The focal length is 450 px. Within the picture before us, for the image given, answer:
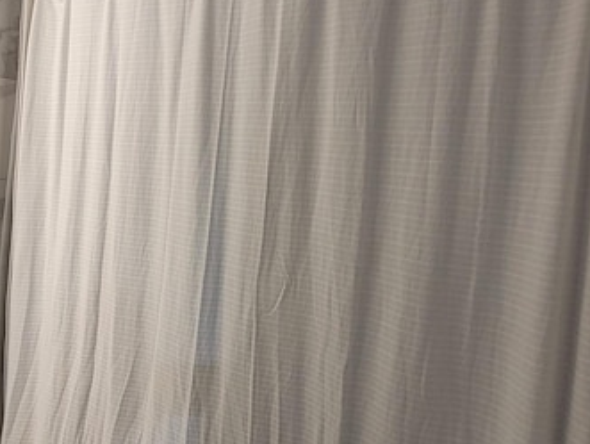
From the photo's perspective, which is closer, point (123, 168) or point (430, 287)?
point (430, 287)

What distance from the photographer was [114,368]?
42.4 inches

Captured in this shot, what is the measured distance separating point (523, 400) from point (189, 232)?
69 centimetres

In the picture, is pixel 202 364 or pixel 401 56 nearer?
pixel 401 56

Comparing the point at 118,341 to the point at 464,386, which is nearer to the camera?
the point at 464,386

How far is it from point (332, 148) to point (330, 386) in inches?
18.6

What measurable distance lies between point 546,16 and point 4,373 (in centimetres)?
156

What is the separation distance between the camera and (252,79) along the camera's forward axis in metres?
0.93

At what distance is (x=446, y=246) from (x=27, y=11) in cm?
123

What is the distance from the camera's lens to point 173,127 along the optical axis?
0.99 m

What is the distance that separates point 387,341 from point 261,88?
564 mm

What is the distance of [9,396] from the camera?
1.17m

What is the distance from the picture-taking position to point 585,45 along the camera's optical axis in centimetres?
77

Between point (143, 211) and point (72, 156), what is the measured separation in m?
0.26

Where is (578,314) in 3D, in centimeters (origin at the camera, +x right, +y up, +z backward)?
(44, -14, -83)

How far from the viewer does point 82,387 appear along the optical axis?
3.63 feet

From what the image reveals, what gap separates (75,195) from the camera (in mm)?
1084

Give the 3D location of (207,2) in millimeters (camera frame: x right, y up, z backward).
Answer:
(-201, 495, -945)

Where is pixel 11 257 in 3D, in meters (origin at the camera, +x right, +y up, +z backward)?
(-0.81, -0.10, -1.16)

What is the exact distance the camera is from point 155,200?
3.36ft

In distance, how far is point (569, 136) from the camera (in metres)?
0.79
